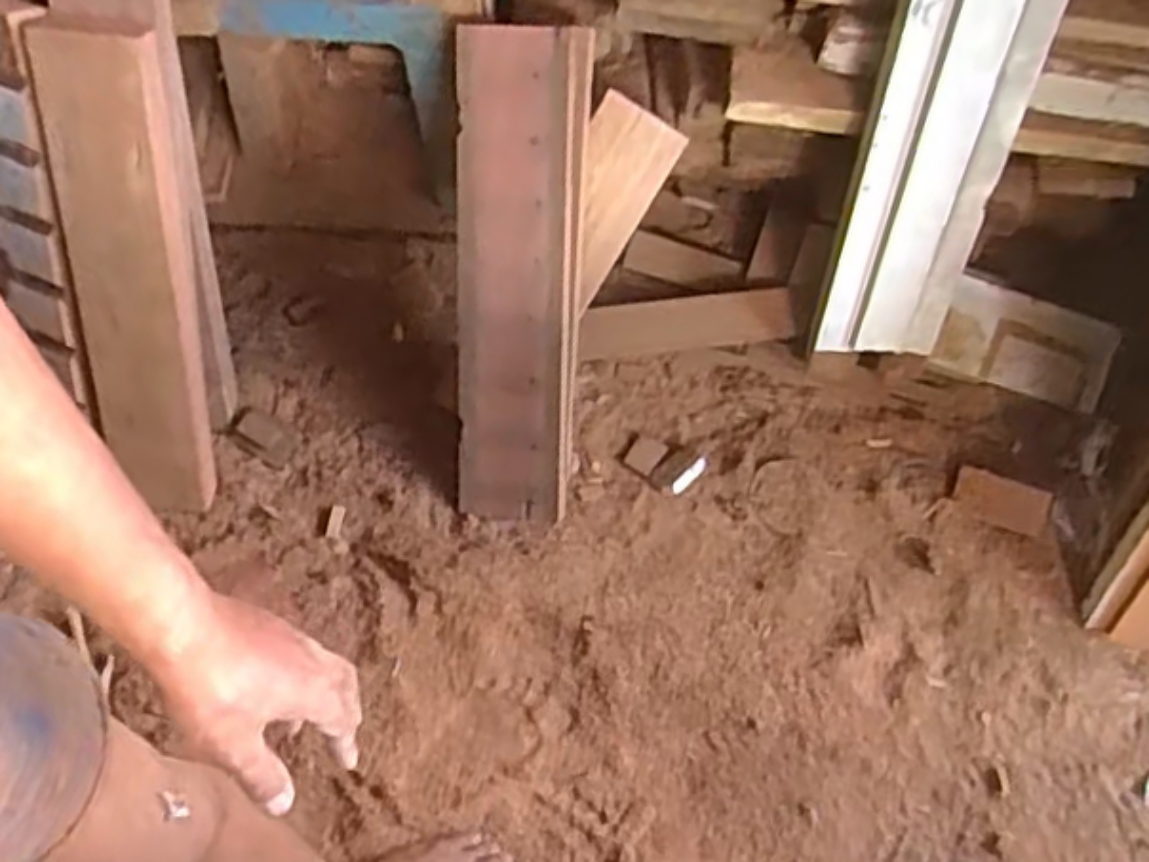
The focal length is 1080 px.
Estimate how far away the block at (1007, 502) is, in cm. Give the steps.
Endpoints: (952, 485), (1050, 519)
True size ≈ 13.1 cm
Size in pixels = √((1050 − 952)² + (519 − 485)²) = 104 px
Distance = focal length × true size ÷ size in pixels = 1080 × 13.1 ÷ 104 = 136.0 cm
